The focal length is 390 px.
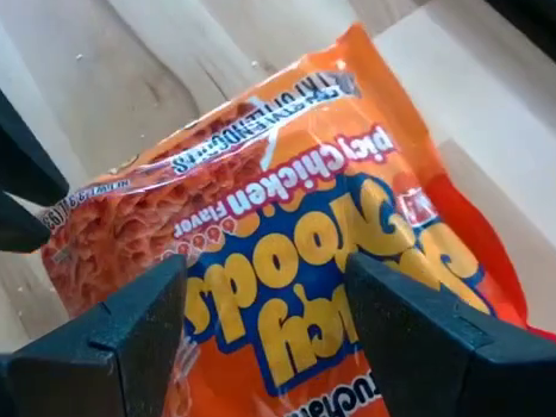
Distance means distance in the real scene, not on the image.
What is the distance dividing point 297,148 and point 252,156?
0.013m

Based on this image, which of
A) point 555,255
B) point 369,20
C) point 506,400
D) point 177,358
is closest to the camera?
point 506,400

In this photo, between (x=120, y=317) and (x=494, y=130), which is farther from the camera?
(x=494, y=130)

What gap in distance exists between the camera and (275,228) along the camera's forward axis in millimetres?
109

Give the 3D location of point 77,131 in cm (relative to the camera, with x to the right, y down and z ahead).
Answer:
(-9.3, -3.6, 17.0)

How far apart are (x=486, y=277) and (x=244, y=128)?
83mm

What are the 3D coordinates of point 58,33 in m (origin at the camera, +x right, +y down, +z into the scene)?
(-0.111, -0.089, 0.185)

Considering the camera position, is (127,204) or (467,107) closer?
(127,204)

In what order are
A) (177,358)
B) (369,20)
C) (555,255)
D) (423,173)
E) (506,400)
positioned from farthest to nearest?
(369,20), (555,255), (423,173), (177,358), (506,400)

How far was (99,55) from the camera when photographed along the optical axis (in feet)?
0.593

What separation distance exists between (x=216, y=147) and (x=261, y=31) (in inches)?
3.56

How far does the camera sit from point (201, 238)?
108 millimetres

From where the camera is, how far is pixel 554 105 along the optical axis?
0.549 ft

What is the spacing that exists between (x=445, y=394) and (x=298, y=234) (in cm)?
5.2

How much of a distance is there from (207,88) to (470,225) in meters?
0.119

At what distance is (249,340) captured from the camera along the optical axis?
0.342ft

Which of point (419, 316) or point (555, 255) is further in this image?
point (555, 255)

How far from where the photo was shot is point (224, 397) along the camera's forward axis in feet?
0.341

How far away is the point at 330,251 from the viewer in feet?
0.355

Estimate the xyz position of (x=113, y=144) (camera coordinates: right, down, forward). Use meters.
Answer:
(-0.074, -0.029, 0.168)

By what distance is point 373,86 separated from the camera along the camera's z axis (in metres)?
0.132

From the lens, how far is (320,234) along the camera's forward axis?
0.109m
